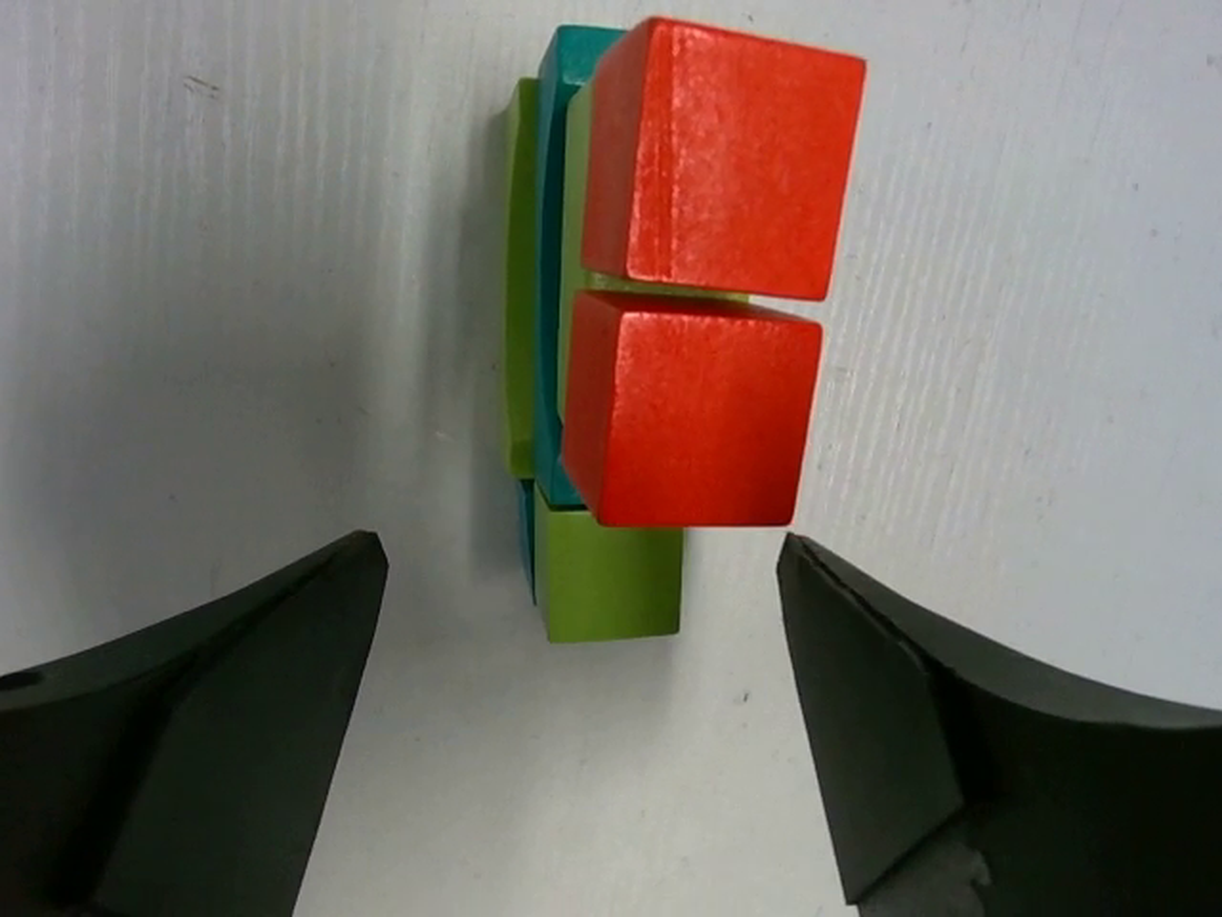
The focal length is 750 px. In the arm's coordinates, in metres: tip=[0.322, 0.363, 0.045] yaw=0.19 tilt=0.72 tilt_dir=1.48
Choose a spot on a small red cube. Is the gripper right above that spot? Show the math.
Small red cube: at (690, 390)
Going straight down, the gripper lands at: (579, 553)
Offset right in the image: about 0.000 m
Offset up in the image: about 0.039 m
Image right, in the arm's axes = (cos(yaw), sin(yaw)) = (cos(0.19), sin(0.19)) = (0.982, 0.189)
Image up, in the arm's axes = (-sin(yaw), cos(yaw)) = (-0.189, 0.982)
Move = offset right * image right + offset up * image up = 0.000 * (0.982, 0.189) + 0.039 * (-0.189, 0.982) = (-0.007, 0.038) m
Goal = tip + move = (0.322, 0.363) + (-0.007, 0.038) = (0.315, 0.401) m
Length of the move = sqrt((-0.007)^2 + 0.038^2) = 0.039 m
Lined up (within 0.02 m)? 0.039 >= 0.02, so no
